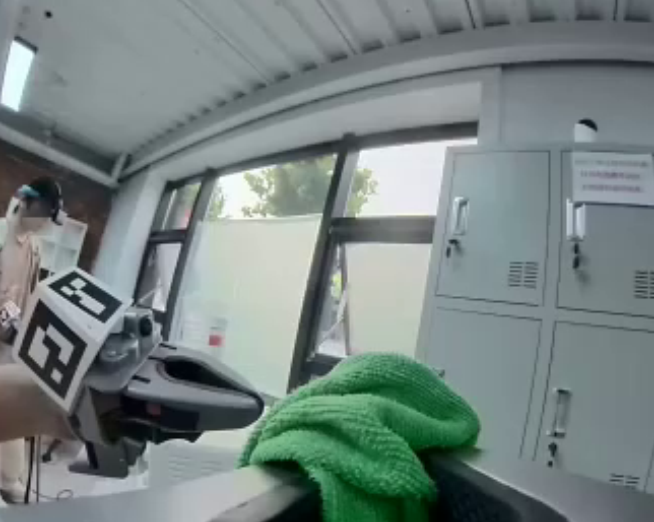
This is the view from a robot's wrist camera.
1. Measure the straight-line distance from the point at (551, 84) to the lockers at pixel (610, 317). Give it in feet.
4.0
2. How much distance separates the camera from the lockers at pixel (610, 317)? Give it in feet.
1.5
3. If you measured from the camera, would the point at (490, 206) or the point at (234, 47) be closer?
point at (490, 206)
4. how far between the point at (234, 47) and the point at (490, 206)
Give it in feet.
6.8
5. Using depth, how far is the point at (187, 181) from the point at (206, 189)? Give it in feet.
1.8
6. For this image, determine the depth of the point at (206, 189). Give it in feet.
10.3
